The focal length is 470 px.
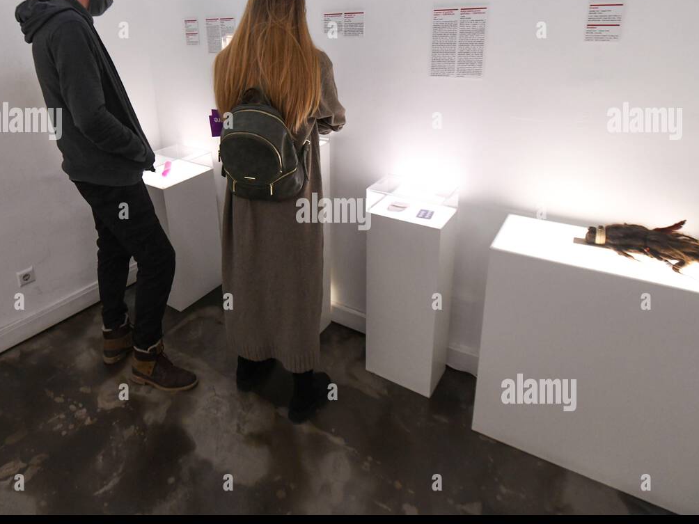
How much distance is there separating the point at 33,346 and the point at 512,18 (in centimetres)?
291

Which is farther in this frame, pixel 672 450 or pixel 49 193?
pixel 49 193

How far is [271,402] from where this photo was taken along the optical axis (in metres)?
2.26

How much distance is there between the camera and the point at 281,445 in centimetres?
204

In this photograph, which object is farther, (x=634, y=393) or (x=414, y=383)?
(x=414, y=383)

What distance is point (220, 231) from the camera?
10.3 ft

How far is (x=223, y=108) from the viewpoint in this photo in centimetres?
172

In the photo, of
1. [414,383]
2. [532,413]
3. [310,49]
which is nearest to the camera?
[310,49]

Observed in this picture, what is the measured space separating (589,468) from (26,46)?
3.20 metres

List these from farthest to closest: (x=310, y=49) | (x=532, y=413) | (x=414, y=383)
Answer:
(x=414, y=383) → (x=532, y=413) → (x=310, y=49)

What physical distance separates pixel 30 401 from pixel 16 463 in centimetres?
39

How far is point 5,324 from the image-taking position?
101 inches

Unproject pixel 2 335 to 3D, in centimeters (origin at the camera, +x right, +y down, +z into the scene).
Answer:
(-190, 40, 254)

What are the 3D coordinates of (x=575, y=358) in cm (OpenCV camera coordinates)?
(83, 36, 180)

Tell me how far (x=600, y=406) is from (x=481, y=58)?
4.70 ft

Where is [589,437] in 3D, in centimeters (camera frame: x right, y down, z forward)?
(92, 67, 188)

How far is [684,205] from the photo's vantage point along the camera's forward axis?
1.79m

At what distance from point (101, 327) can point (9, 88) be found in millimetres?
1386

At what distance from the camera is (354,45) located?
2.21m

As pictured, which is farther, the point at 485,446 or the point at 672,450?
the point at 485,446

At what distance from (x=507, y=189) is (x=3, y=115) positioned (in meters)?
2.47

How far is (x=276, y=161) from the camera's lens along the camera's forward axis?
62.8 inches

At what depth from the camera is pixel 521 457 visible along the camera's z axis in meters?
2.02
